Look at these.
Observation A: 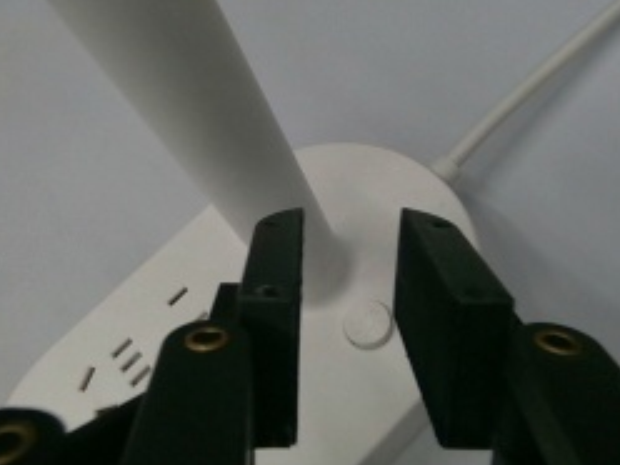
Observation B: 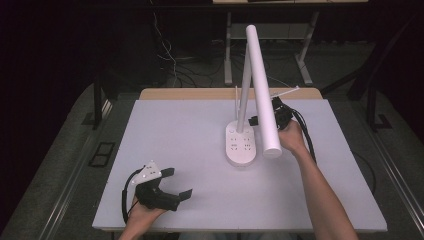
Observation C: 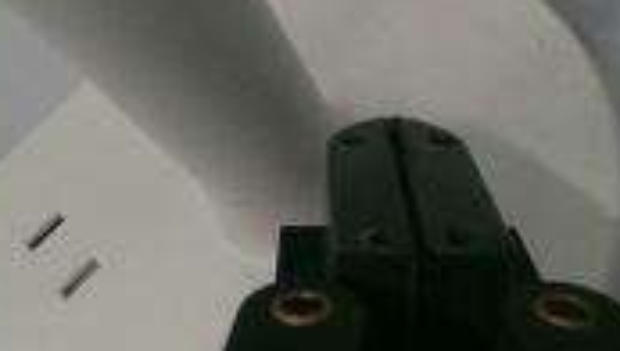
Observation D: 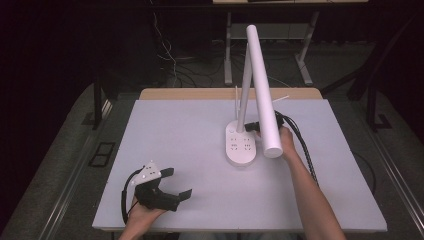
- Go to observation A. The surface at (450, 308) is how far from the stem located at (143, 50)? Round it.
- Approx. 6 cm
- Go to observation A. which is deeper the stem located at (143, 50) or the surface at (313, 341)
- The surface at (313, 341)
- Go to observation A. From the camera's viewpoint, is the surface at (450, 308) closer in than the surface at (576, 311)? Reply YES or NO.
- YES
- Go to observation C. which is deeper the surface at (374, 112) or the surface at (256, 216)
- The surface at (374, 112)
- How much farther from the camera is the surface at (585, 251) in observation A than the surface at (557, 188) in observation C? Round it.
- 7 cm
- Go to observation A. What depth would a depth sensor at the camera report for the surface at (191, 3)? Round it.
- Approx. 8 cm
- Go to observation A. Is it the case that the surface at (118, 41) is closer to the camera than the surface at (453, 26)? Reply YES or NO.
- YES
